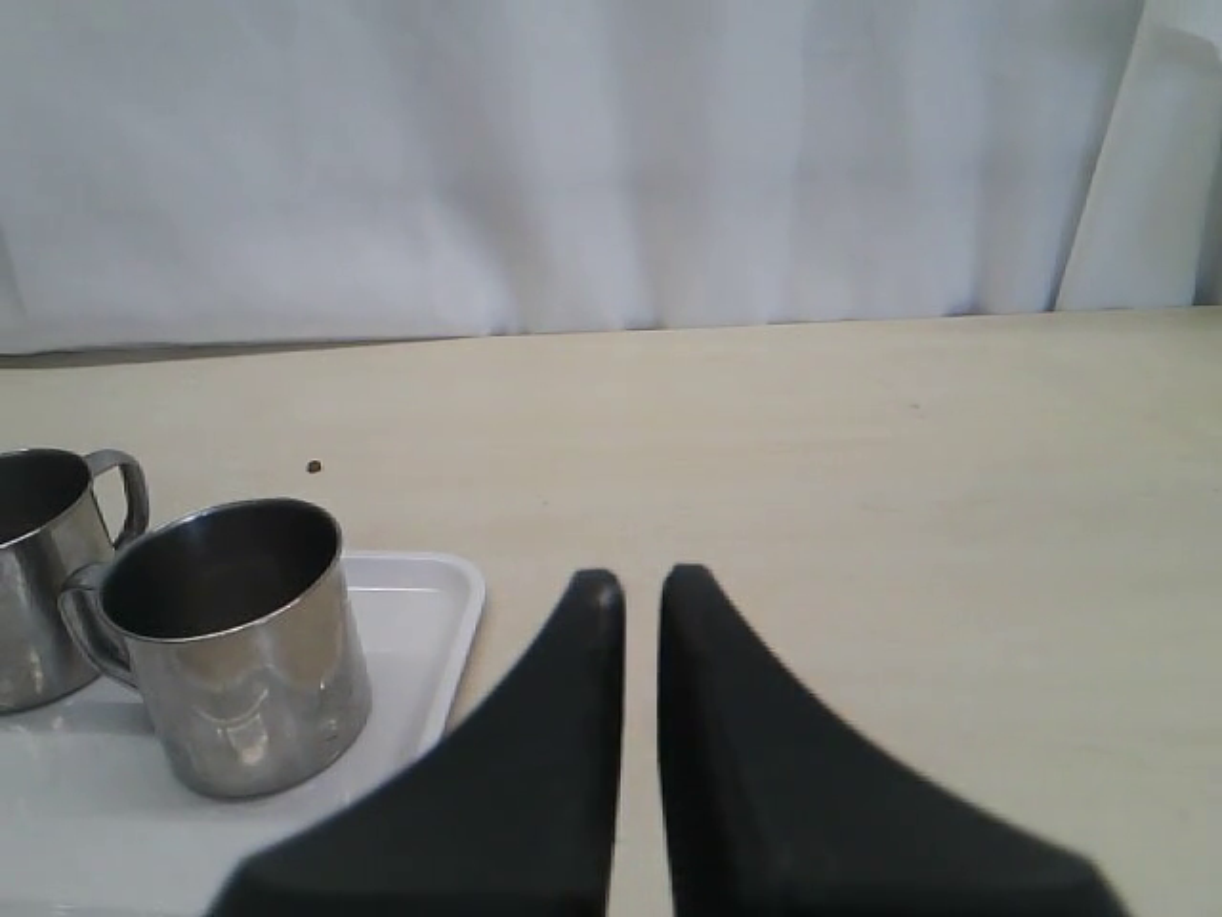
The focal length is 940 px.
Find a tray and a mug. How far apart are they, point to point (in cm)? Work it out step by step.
Tray: at (104, 839), depth: about 33.2 cm
Mug: at (239, 635), depth: about 31.4 cm
Offset in the image plane: about 9.3 cm
Depth offset = 33.2 - 31.4 = 1.8 cm
Total distance = sqrt(offset in the image plane^2 + depth offset^2) = sqrt(9.3^2 + 1.8^2) = 9.5 cm
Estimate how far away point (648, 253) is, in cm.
67.2
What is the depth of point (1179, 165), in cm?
65.2
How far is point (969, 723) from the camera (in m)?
0.362
